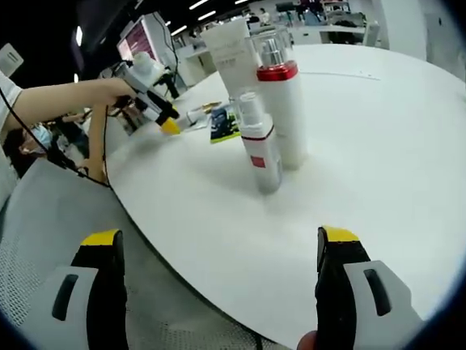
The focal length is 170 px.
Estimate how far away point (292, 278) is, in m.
0.12
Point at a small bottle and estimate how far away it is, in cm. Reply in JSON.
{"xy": [256, 123], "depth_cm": 14.9}
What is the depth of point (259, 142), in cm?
15.5
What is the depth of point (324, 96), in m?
0.31
